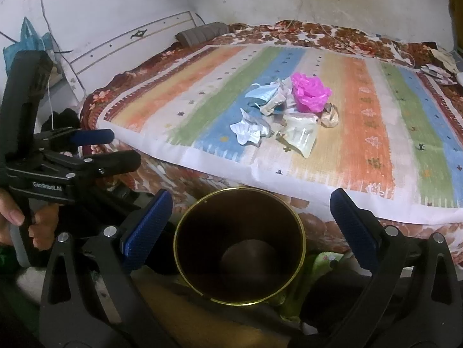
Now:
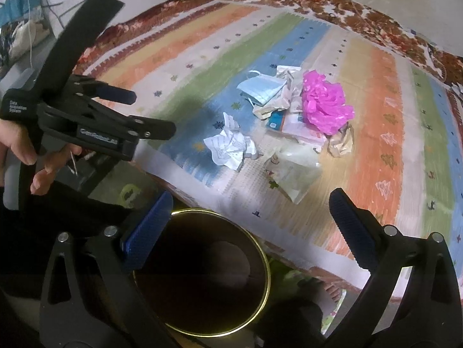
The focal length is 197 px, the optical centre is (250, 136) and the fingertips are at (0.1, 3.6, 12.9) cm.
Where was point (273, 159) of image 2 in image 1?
[282, 135]
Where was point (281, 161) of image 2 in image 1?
[288, 133]
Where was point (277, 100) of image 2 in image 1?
[276, 96]
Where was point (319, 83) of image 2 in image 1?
[302, 77]
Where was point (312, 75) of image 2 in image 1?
[297, 75]
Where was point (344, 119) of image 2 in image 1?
[326, 96]
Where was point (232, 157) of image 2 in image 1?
[252, 136]
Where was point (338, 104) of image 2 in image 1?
[318, 87]
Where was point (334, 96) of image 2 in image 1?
[314, 83]
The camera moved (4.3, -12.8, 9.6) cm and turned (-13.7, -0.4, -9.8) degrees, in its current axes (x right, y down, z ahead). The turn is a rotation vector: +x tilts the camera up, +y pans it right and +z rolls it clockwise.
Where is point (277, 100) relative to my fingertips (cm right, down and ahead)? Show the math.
Match in image 1: (276, 96)
Lens distortion: small
With the camera's turn undone = (276, 96) rotated by (13.7, 0.4, 9.8) degrees = (291, 49)
Parallax in y = 49 - 100 = -51 px
Pixels from centre = 49 - 136 = -87 px
Depth = (focal length * move down - pixels from centre * move ahead) / parallax = (197 * (-12.8) - (-87) * 9.6) / (-51) = (-2521.6 - (-835.2)) / (-51) = -1686.4 / (-51) = 33.1 cm
Right of the camera ~ 4.5 cm
Down from the camera ~ -6.2 cm
Offset = (right, down, depth) - fingertips = (4.5, -6.2, 33.1) - (0.1, 3.6, 12.9) = (4.4, -9.8, 20.2) cm
Between the fingers? no
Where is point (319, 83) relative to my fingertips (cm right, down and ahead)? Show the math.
Match in image 1: (302, 77)
Lens distortion: small
With the camera's turn undone = (302, 77) rotated by (13.7, 0.4, 9.8) degrees = (324, 32)
Parallax in y = 32 - 83 = -51 px
Pixels from centre = 32 - 136 = -104 px
Depth = (focal length * move down - pixels from centre * move ahead) / parallax = (197 * (-12.8) - (-104) * 9.6) / (-51) = (-2521.6 - (-998.4)) / (-51) = -1523.2 / (-51) = 29.9 cm
Right of the camera ~ 11.2 cm
Down from the camera ~ -8.7 cm
Offset = (right, down, depth) - fingertips = (11.2, -8.7, 29.9) - (0.1, 3.6, 12.9) = (11.1, -12.3, 17.0) cm
Between the fingers? no
